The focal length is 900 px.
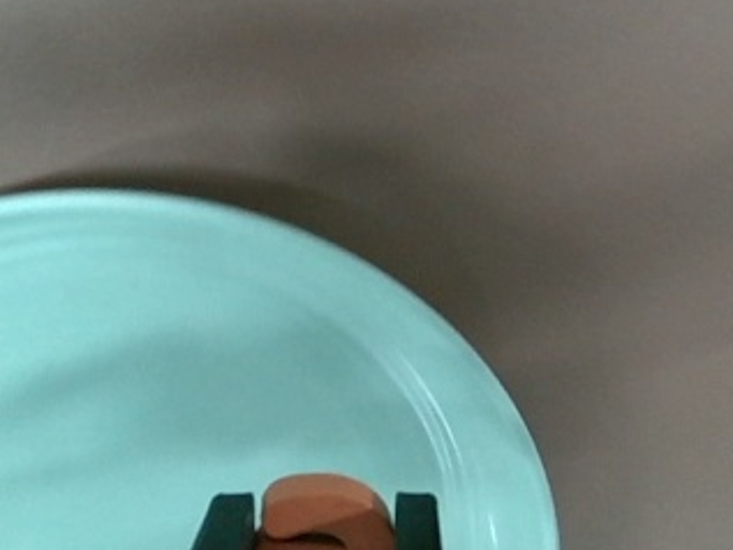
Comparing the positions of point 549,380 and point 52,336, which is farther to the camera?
point 549,380

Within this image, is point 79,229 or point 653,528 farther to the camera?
point 653,528

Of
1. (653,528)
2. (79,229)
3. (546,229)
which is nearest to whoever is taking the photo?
(79,229)

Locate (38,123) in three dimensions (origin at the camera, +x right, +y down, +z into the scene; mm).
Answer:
(-66, -31, 179)

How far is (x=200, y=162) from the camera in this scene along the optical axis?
0.611 feet

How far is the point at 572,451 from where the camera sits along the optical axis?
227mm

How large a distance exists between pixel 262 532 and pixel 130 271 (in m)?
0.064

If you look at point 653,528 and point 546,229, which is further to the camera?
point 653,528

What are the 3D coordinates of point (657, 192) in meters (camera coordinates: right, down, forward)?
(0.066, -0.019, 0.201)

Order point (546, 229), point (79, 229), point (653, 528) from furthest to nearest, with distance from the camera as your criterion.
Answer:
point (653, 528), point (546, 229), point (79, 229)

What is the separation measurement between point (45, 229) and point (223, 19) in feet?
0.179

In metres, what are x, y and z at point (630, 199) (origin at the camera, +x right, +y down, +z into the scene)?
(0.059, -0.017, 0.201)

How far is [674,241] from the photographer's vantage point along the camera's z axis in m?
0.206

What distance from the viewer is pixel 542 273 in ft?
0.674

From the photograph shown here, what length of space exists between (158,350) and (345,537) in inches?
2.65

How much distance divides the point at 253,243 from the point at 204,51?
40 mm

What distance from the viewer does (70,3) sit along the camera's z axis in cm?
17.0

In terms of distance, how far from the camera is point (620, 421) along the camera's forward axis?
0.225m

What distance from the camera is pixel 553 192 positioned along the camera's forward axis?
0.198m

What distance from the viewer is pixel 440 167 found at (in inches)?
7.58

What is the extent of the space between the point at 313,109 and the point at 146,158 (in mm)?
36

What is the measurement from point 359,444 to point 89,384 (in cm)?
6.2

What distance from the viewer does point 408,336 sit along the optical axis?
0.193 m
